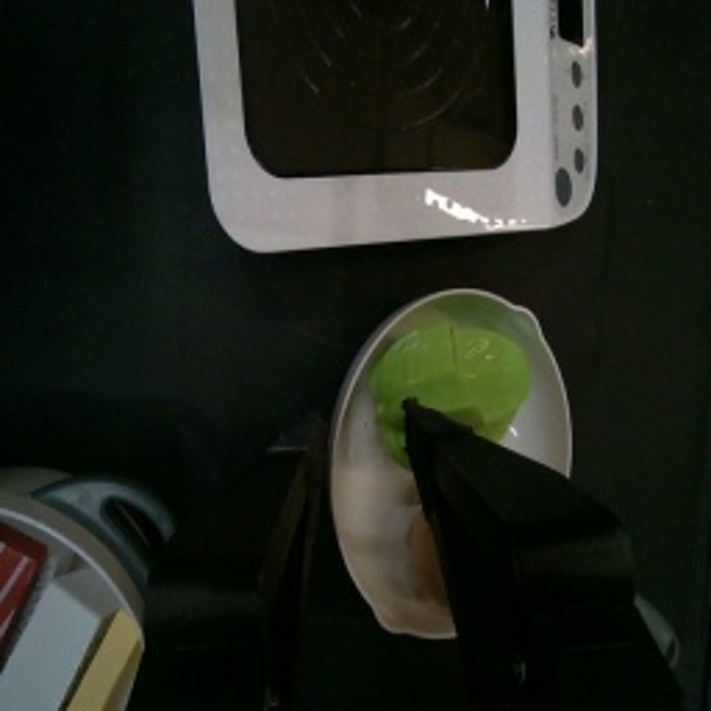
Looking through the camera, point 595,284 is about 9 inches away.
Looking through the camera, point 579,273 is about 9 inches away.
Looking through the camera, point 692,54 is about 9 inches away.
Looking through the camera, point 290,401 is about 8 inches away.
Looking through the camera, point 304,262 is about 7 inches away.
